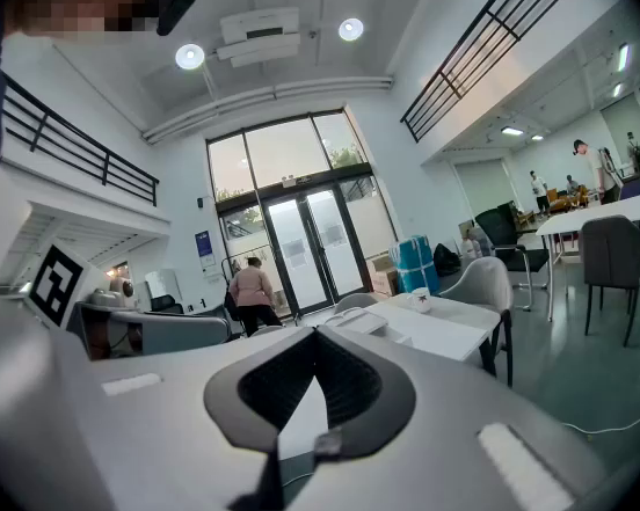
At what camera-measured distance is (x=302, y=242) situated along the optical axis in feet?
11.260

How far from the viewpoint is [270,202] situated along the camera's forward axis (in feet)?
11.033

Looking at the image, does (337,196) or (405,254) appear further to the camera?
(337,196)

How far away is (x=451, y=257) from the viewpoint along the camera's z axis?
108.99 inches

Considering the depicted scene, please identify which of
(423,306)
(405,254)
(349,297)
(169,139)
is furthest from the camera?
(169,139)

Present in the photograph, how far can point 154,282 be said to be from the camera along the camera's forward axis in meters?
2.552

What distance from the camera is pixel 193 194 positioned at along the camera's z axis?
9.605 ft

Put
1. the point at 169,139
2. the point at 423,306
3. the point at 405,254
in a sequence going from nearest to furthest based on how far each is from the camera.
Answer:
1. the point at 423,306
2. the point at 405,254
3. the point at 169,139

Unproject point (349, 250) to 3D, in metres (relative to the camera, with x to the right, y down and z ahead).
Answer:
(0.602, -0.091, 3.536)

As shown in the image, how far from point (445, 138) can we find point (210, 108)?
15.629ft

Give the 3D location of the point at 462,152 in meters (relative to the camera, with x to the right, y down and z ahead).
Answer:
(3.496, -2.443, 3.167)

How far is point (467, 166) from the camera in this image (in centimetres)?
344.0

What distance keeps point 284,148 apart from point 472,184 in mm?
4729

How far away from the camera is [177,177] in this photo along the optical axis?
2874 mm

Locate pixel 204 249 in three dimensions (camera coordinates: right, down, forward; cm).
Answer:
(-216.6, -8.1, 294.2)

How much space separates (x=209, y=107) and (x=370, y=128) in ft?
11.527

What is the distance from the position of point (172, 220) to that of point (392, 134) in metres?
5.069

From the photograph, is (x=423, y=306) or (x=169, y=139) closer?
(x=423, y=306)

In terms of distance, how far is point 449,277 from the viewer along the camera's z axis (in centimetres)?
265.4

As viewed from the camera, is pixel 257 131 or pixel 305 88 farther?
pixel 257 131

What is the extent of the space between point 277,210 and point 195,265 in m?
1.944

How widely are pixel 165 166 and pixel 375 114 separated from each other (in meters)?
4.943

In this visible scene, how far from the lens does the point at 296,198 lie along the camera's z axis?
341.5 cm
